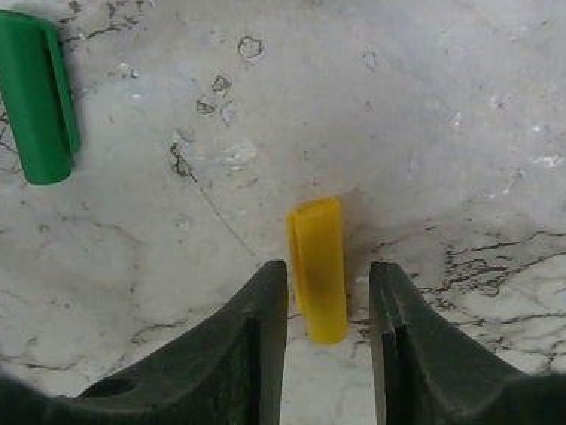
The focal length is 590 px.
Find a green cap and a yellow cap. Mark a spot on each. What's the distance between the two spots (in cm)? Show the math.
Green cap: at (23, 41), depth ≈ 13.1 cm
Yellow cap: at (315, 224), depth ≈ 14.9 cm
Gap in the image plane ≈ 7.7 cm
Depth gap = 14.9 - 13.1 = 1.8 cm
Total distance = √(gap in the image plane² + depth gap²) = √(7.7² + 1.8²) = 7.9 cm
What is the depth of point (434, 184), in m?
0.151
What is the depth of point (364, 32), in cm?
13.5
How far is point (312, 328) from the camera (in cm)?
16.3
